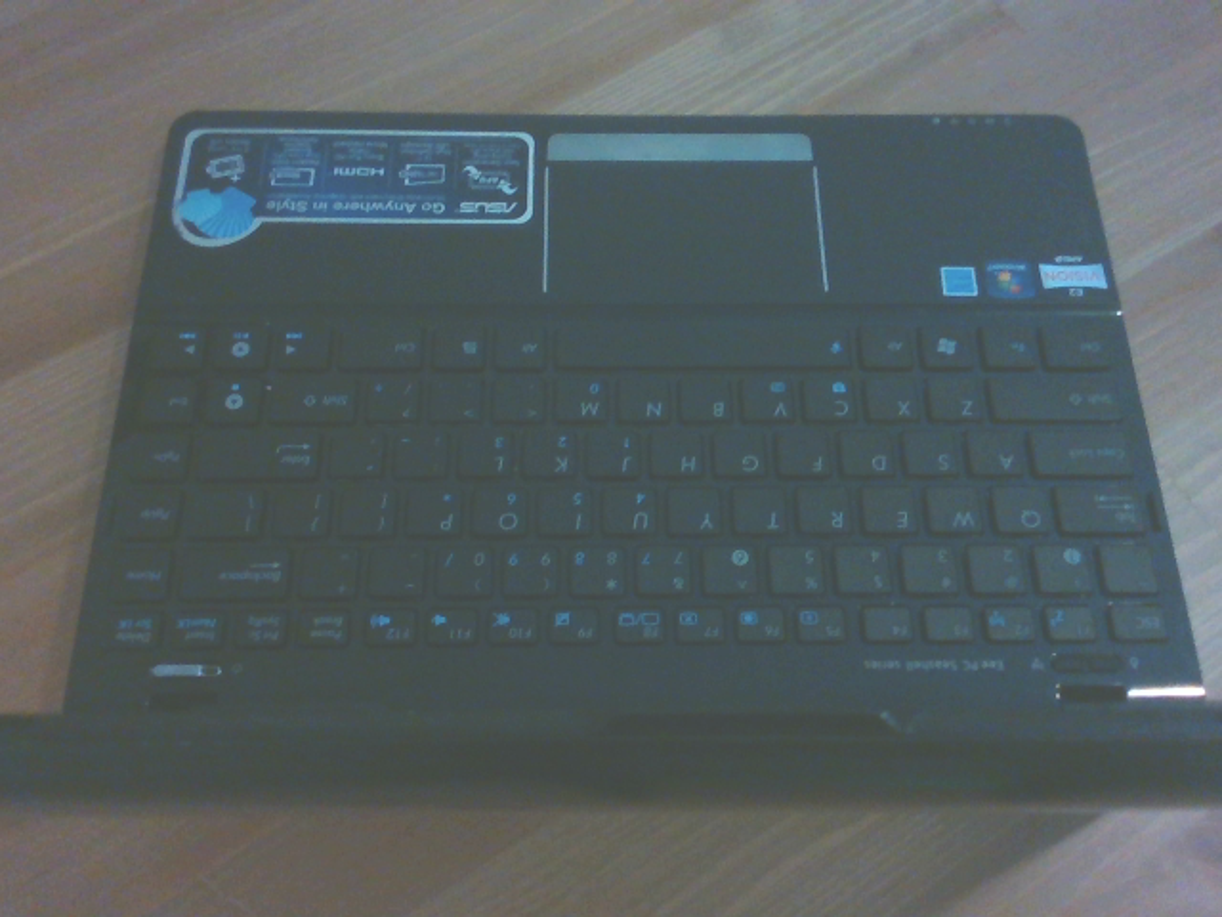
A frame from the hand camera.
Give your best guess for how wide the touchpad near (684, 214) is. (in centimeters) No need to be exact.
About 9cm across.
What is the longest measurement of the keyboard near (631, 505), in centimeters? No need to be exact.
30cm.
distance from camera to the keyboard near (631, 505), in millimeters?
Approximately 330mm.
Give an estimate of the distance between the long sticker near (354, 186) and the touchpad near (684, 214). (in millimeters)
About 105mm.
